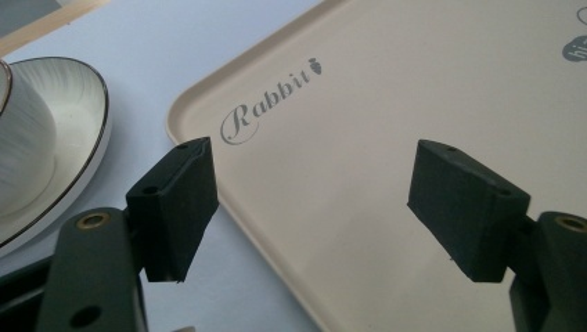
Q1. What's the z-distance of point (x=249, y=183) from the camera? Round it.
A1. About 0.20 metres.

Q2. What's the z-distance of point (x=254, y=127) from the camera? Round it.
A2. About 0.22 metres.

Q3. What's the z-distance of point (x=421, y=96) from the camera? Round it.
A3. About 0.21 metres.

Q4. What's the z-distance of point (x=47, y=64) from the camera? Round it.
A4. About 0.25 metres.

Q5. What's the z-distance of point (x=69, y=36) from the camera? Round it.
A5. About 0.32 metres.

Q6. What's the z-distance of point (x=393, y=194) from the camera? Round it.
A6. About 0.18 metres.

